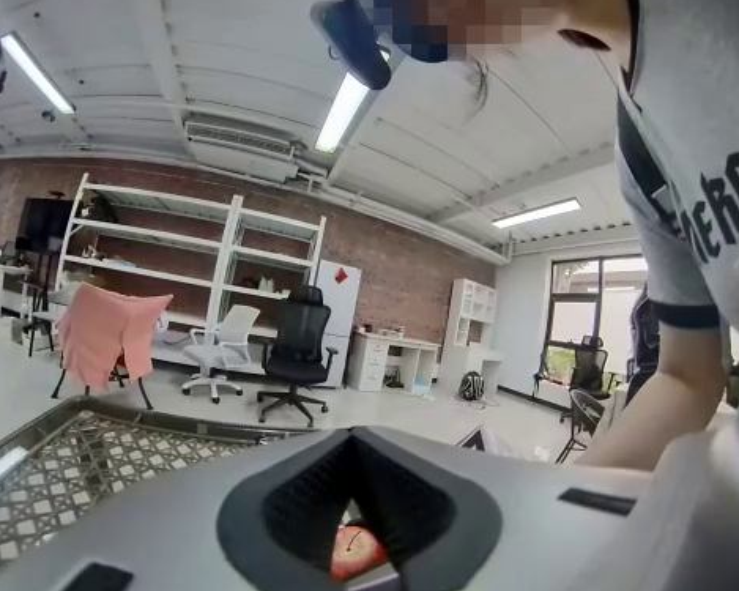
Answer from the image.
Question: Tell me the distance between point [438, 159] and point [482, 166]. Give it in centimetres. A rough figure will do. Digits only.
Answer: 50

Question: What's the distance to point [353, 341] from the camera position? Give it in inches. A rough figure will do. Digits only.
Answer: 121

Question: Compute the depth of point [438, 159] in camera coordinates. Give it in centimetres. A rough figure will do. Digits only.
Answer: 257

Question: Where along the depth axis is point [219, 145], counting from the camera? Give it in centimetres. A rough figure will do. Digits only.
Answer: 214

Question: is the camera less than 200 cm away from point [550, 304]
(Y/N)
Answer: N

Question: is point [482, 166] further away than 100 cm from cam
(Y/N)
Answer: Y

